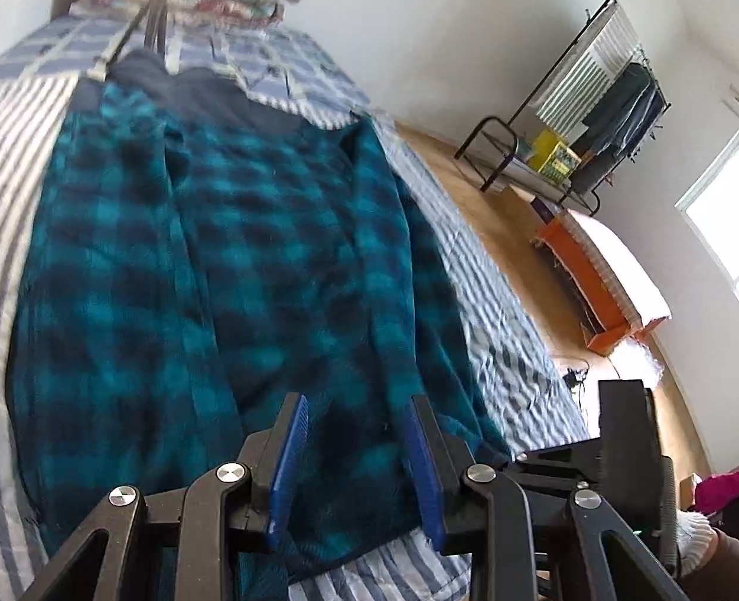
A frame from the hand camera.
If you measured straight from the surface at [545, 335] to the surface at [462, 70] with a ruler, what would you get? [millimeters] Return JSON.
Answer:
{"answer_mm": 1587}
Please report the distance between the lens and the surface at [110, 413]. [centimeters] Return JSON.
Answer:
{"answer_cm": 16.4}
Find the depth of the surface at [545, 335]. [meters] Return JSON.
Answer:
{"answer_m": 1.341}
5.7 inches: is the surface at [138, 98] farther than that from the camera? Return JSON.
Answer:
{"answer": true}
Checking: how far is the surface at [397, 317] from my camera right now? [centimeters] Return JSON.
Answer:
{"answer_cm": 34.0}
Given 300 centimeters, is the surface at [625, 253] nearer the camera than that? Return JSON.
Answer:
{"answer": true}
